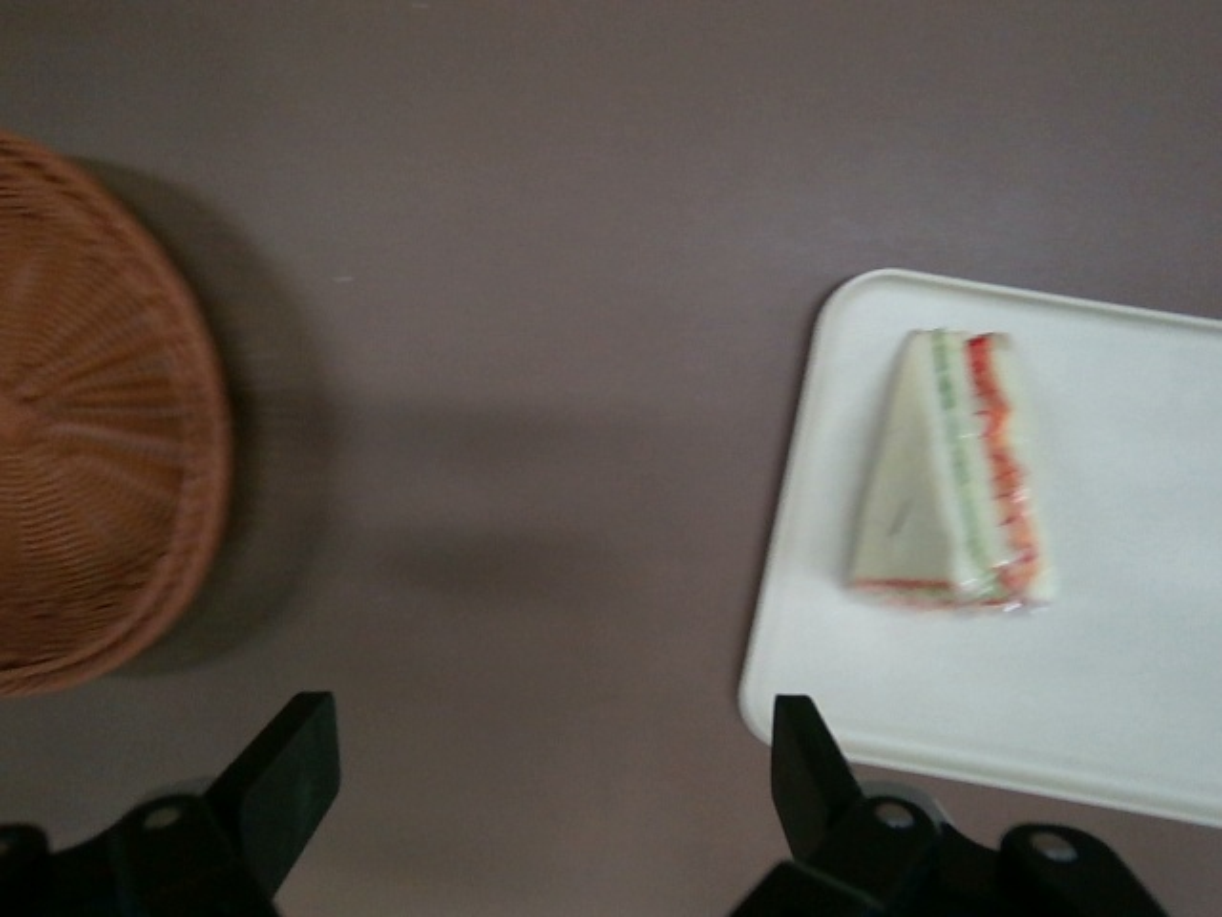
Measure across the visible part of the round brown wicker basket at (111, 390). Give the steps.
True size ≈ 23.1 cm
Edges: (115, 201), (115, 665)
Size in the image = 665 - 201 = 464 px
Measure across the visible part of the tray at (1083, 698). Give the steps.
True size ≈ 26.8 cm
Edges: (976, 781), (1057, 297)
Size in the image = √((1057 - 976)² + (781 - 297)²) = 491 px
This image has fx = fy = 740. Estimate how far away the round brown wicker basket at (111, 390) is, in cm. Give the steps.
Depth = focal length × true size / size in the image = 740 × 23.1 / 464 = 36.8 cm
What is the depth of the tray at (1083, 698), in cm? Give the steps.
Depth = focal length × true size / size in the image = 740 × 26.8 / 491 = 40.4 cm
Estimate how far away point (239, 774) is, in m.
0.116
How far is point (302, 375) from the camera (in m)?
0.403
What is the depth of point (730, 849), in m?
0.440
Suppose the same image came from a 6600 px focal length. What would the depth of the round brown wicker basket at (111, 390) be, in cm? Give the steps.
Depth = focal length × true size / size in the image = 6600 × 23.1 / 464 = 328.6 cm
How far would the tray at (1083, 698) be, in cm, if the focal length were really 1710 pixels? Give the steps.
Depth = focal length × true size / size in the image = 1710 × 26.8 / 491 = 93.3 cm
